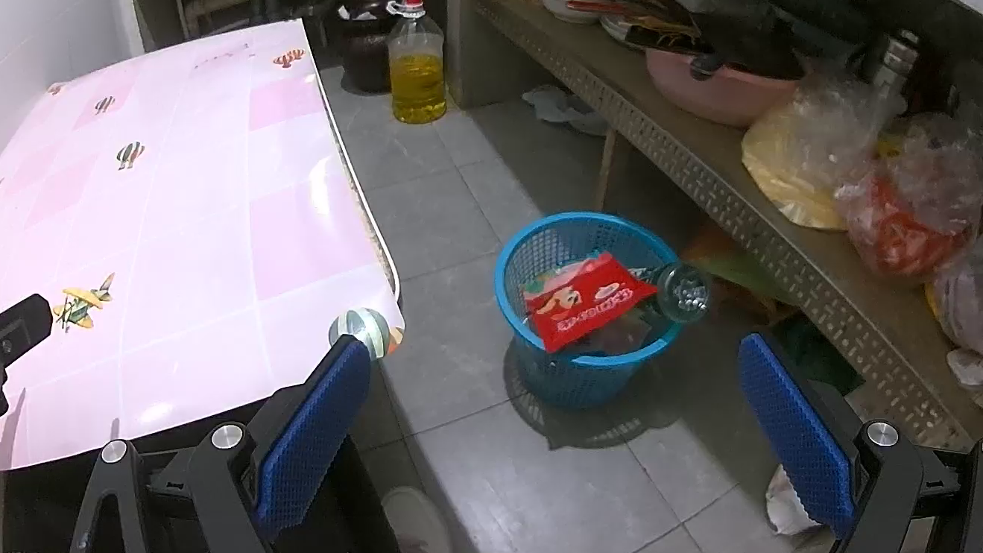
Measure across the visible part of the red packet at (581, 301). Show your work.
Physical size ≈ 14.0 cm
Opposite edges: (536, 330), (628, 271)
Size in pixels = √((628 − 536)² + (330 − 271)²) = 109 px
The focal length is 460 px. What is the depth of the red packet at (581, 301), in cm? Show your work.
Depth = focal length × physical size / size in pixels = 460 × 14.0 / 109 = 59.1 cm
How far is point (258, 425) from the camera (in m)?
0.07
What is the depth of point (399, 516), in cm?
45.6
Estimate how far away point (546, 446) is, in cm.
61.0
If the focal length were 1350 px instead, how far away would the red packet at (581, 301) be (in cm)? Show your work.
Depth = focal length × physical size / size in pixels = 1350 × 14.0 / 109 = 173.4 cm
